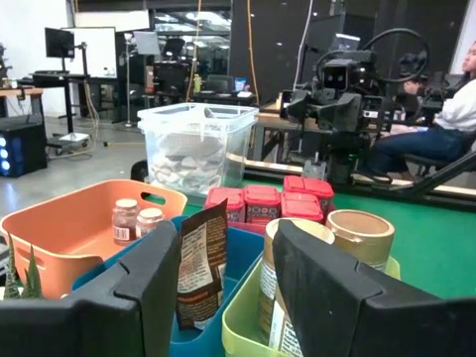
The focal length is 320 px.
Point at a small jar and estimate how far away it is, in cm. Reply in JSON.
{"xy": [125, 211], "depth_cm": 44.2}
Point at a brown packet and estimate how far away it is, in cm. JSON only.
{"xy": [204, 227], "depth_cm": 26.0}
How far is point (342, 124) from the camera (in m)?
0.54
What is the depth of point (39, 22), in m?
4.16
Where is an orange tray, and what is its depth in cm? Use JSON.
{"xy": [63, 226], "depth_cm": 44.8}
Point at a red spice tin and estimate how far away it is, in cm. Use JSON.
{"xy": [262, 194], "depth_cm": 45.0}
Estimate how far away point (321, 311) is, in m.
0.07
